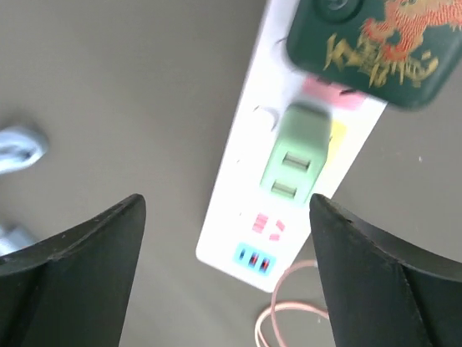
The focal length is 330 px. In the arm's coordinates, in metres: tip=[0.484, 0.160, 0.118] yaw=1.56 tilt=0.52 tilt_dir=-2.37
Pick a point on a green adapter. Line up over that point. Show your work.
Green adapter: pixel (297, 158)
Spot straight below the gripper: (271, 135)
Offset right in the image ~ 0.025 m
Offset up in the image ~ 0.013 m (measured parallel to the ground, though from here the point appears below the landing spot)
Image right, in the arm's axes = (cos(yaw), sin(yaw)) = (cos(1.56), sin(1.56)) = (0.011, 1.000)
Image up, in the arm's axes = (-sin(yaw), cos(yaw)) = (-1.000, 0.011)
Move = offset right * image right + offset up * image up = 0.025 * (0.011, 1.000) + 0.013 * (-1.000, 0.011) = (-0.013, 0.025) m
Goal = tip + move = (0.484, 0.160) + (-0.013, 0.025) = (0.471, 0.185) m
Length of the move = sqrt((-0.013)**2 + 0.025**2) = 0.028 m
Lined up before the move (within 0.02 m)? 0.028 >= 0.02, so no
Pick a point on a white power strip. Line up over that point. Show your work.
White power strip: pixel (253, 227)
Spot straight below the gripper: (271, 135)
Offset right in the image ~ -0.010 m
Offset up in the image ~ -0.082 m
Image right, in the arm's axes = (cos(yaw), sin(yaw)) = (cos(1.56), sin(1.56)) = (0.011, 1.000)
Image up, in the arm's axes = (-sin(yaw), cos(yaw)) = (-1.000, 0.011)
Move = offset right * image right + offset up * image up = -0.010 * (0.011, 1.000) + (-0.082) * (-1.000, 0.011) = (0.082, -0.011) m
Goal = tip + move = (0.484, 0.160) + (0.082, -0.011) = (0.566, 0.149) m
Length of the move = sqrt(0.082**2 + (-0.011)**2) = 0.083 m
Lined up before the move (within 0.02 m)? 0.083 >= 0.02, so no
